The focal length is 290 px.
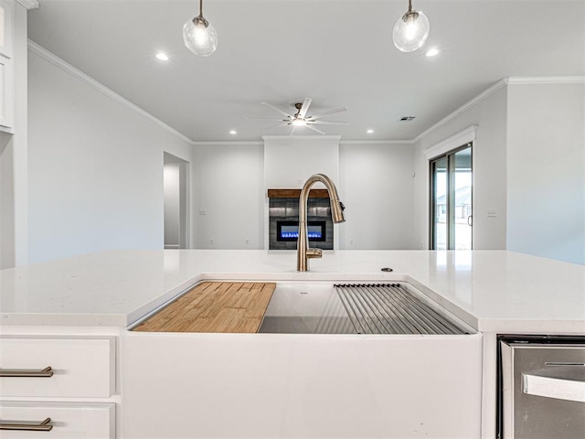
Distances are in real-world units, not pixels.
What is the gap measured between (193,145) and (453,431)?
265 inches

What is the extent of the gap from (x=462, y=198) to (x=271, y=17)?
12.4 ft

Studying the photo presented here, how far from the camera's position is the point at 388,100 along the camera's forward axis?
3.98 metres

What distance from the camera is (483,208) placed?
3836mm

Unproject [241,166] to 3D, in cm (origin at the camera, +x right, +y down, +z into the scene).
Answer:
(-112, -116, 642)

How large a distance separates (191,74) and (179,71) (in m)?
0.12

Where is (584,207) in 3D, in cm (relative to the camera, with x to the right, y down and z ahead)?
(331, -14, 331)

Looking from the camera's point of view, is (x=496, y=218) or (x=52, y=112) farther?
(x=496, y=218)

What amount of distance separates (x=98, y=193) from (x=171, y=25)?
2136 mm

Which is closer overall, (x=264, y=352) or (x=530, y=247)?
(x=264, y=352)

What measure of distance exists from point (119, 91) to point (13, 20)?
171 centimetres

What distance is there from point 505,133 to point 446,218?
1.87 metres

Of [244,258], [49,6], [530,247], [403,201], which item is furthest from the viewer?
[403,201]

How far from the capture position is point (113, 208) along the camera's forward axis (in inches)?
147

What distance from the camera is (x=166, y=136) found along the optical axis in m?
5.27

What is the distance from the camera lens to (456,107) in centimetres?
427

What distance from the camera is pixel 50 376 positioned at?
23.7 inches

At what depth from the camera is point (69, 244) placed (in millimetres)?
3031

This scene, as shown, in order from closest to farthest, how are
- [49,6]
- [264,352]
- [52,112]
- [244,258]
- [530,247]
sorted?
[264,352]
[244,258]
[49,6]
[52,112]
[530,247]

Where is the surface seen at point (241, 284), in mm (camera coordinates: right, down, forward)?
(-185, 238, 1063)

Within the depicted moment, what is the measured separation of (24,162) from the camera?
2.09m

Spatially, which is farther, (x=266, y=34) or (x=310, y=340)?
(x=266, y=34)

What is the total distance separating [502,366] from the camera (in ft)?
1.90
